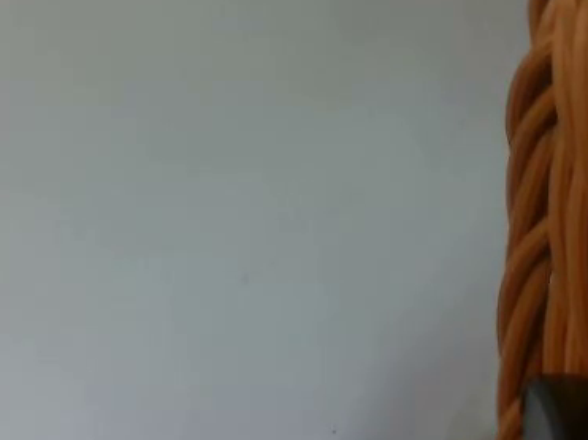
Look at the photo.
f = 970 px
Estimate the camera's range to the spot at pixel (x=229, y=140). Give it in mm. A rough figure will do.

348 mm

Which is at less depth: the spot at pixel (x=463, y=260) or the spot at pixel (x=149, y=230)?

the spot at pixel (x=149, y=230)

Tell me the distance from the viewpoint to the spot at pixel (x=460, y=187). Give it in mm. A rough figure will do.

400 mm

